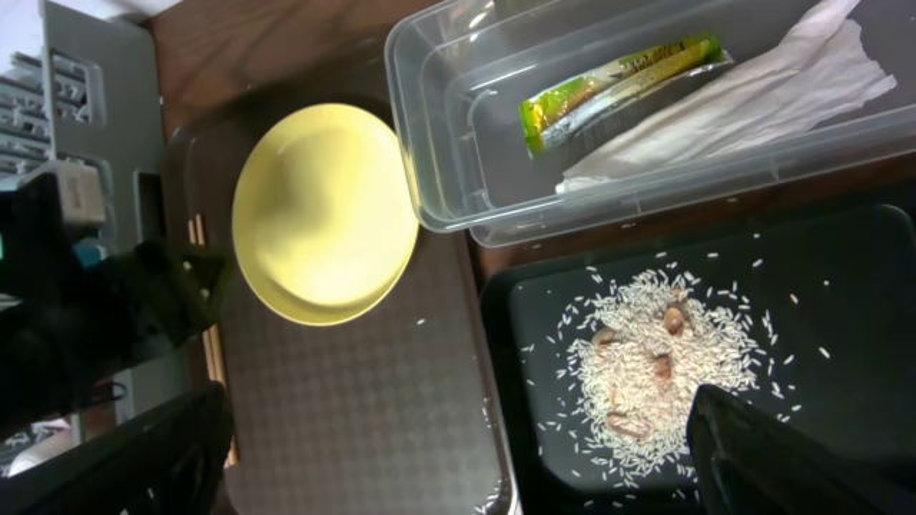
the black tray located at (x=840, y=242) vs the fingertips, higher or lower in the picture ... higher
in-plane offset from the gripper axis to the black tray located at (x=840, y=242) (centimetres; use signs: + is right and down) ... [+23, +4]
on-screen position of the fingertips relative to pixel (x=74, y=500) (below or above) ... above
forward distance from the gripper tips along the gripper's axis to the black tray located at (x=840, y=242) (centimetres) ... 19
